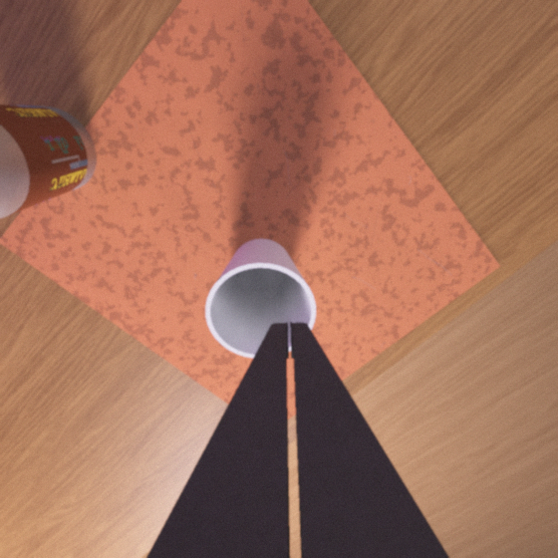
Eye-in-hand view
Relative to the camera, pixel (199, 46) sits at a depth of 232mm.
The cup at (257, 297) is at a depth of 300mm.
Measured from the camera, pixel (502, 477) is 1397mm away.
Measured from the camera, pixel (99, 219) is 278mm away.
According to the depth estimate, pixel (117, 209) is 275mm from the camera.
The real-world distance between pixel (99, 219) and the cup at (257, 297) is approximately 142mm.
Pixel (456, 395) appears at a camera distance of 1195mm.
